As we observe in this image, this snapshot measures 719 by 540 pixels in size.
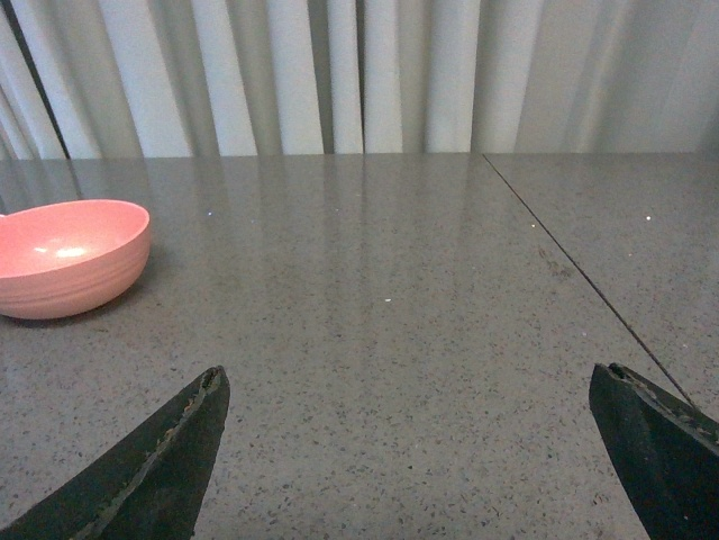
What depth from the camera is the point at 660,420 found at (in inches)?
3.13

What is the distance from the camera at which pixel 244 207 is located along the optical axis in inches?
20.41

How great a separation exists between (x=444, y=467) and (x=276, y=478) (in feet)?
0.261

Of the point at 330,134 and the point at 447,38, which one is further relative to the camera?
the point at 330,134

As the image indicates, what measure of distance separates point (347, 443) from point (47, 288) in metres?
0.209

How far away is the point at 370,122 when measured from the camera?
0.686 m

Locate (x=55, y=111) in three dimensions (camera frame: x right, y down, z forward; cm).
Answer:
(-46.3, -24.9, 67.4)

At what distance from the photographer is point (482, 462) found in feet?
0.704

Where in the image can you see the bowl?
[67, 257]

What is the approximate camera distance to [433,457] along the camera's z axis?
0.715 feet

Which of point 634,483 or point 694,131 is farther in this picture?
point 694,131

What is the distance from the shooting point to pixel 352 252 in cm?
41.3

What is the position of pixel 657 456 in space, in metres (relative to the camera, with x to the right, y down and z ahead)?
(0.052, 0.031, 0.077)

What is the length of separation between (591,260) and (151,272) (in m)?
0.385

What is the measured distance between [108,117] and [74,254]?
0.419 metres

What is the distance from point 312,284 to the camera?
364mm

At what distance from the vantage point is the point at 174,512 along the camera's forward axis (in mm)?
77

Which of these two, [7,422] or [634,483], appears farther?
[7,422]
